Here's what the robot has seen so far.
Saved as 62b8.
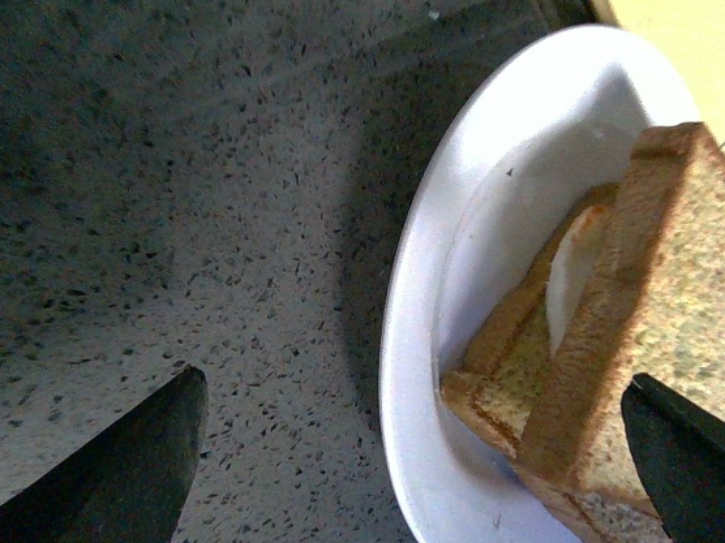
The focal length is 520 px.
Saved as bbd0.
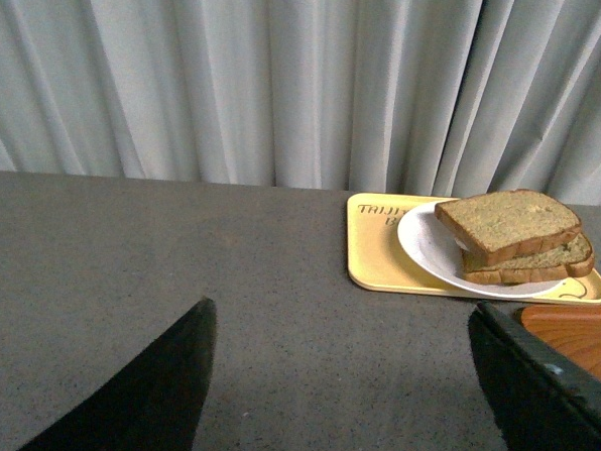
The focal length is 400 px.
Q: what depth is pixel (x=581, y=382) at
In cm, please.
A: The distance between the lens and pixel (x=581, y=382) is 6.8 centimetres.
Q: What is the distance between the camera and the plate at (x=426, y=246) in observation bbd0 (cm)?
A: Looking through the camera, the plate at (x=426, y=246) in observation bbd0 is about 53.2 centimetres away.
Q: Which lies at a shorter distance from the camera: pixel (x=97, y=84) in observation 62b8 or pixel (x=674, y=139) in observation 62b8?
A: In the comparison between pixel (x=97, y=84) in observation 62b8 and pixel (x=674, y=139) in observation 62b8, the closer to the camera is pixel (x=97, y=84) in observation 62b8.
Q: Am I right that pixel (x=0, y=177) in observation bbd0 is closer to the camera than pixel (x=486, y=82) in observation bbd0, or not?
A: no
